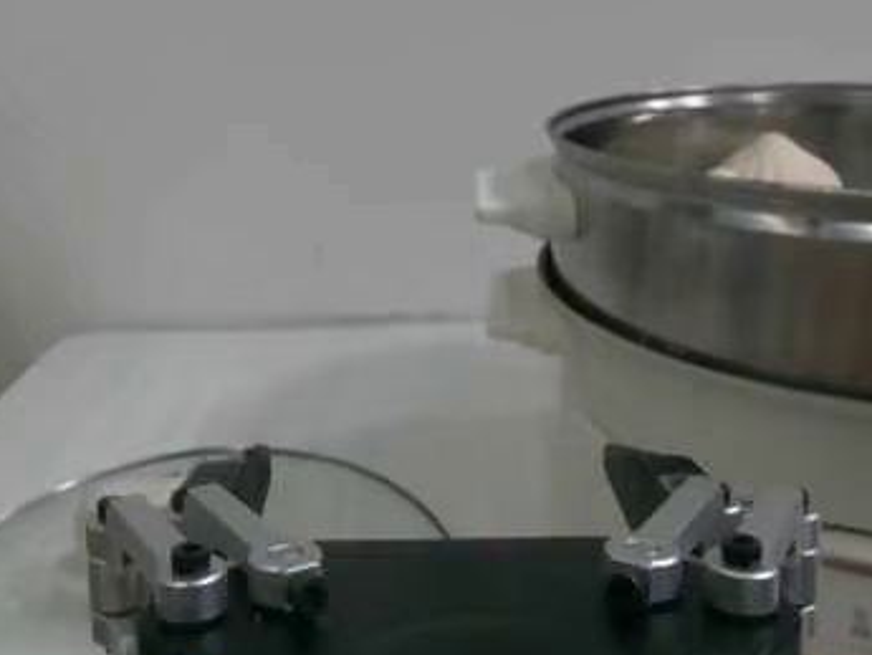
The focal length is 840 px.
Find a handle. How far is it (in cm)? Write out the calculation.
Position in the image: (521, 195)
Edge pixels: (476, 198), (572, 198)
Span in the image = 572 - 476 = 96 px
Actual span ≈ 4.3 cm
Depth = focal length · actual span / span in the image = 840 · 4.3 / 96 = 37.6 cm
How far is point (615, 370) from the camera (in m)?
0.353
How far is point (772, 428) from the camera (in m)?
0.306
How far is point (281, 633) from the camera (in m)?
0.154
